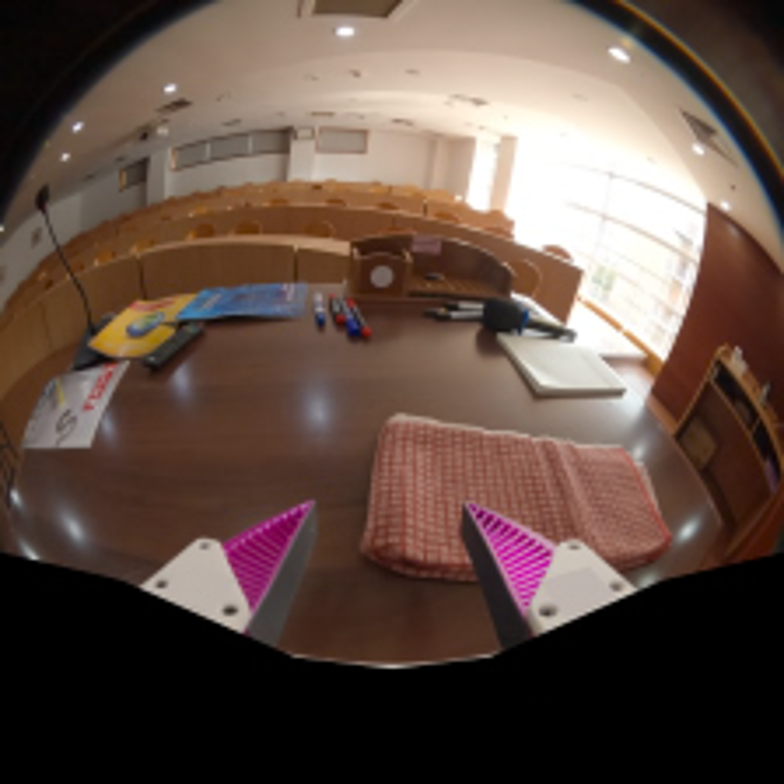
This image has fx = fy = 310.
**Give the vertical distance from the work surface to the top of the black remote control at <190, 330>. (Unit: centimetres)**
roughly 2.1cm

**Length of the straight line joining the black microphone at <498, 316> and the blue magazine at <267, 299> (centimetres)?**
roughly 49.3cm

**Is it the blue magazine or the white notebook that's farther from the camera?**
the blue magazine

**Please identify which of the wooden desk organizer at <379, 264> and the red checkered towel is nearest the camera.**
the red checkered towel

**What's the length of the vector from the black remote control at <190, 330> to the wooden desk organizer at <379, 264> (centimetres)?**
roughly 40.4cm

